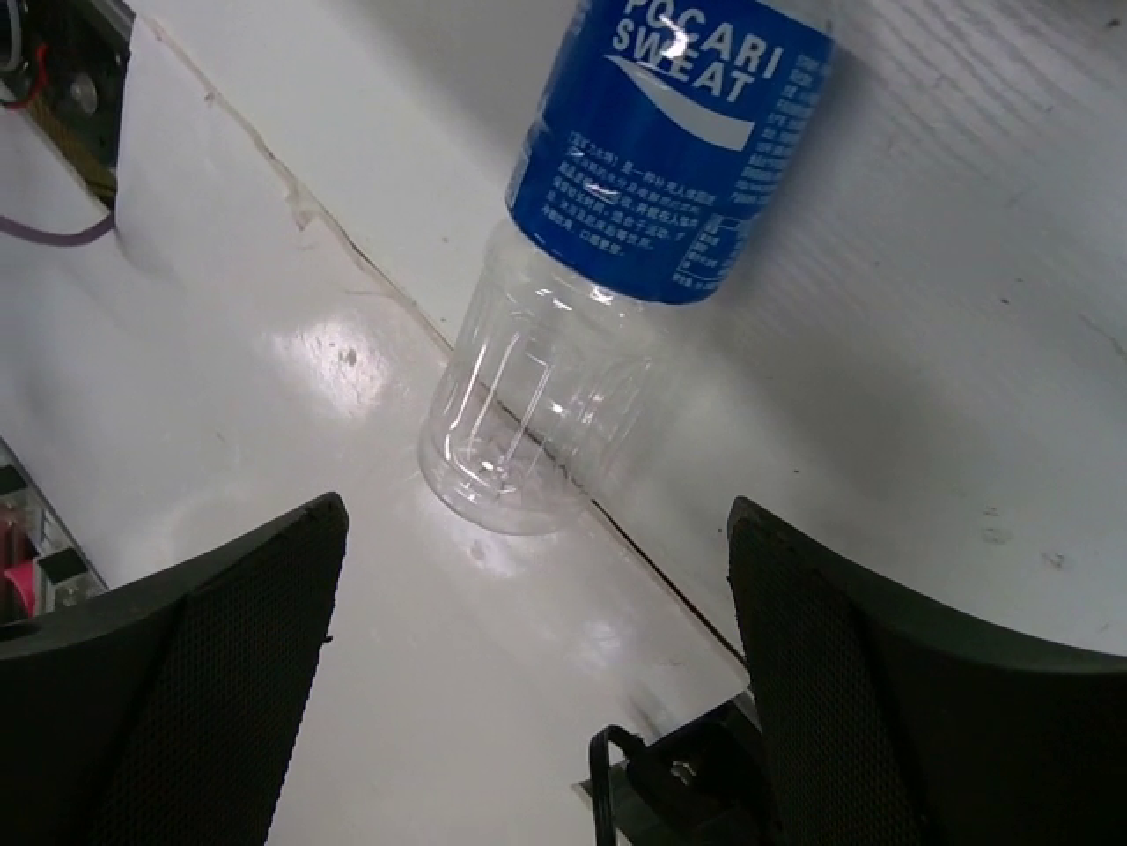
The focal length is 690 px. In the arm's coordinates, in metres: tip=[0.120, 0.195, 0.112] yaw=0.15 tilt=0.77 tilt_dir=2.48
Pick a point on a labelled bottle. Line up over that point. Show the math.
Labelled bottle: at (678, 104)
Spot straight below the gripper: (717, 394)
Error right in the image ≈ 0.008 m, after correcting for the viewing angle (in raw pixels, the point is left of the landing spot)
Error up in the image ≈ 0.083 m
Image right, in the arm's axes = (cos(yaw), sin(yaw)) = (cos(0.15), sin(0.15)) = (0.989, 0.149)
Image up, in the arm's axes = (-sin(yaw), cos(yaw)) = (-0.149, 0.989)
Move = error right · image right + error up · image up = 0.008 · (0.989, 0.149) + 0.083 · (-0.149, 0.989) = (-0.004, 0.083) m
Goal = tip + move = (0.120, 0.195) + (-0.004, 0.083) = (0.116, 0.278) m
Distance to move = √((-0.004)² + 0.083²) = 0.083 m
Lined up before moving (within 0.02 m)? 0.083 ≥ 0.02, so no
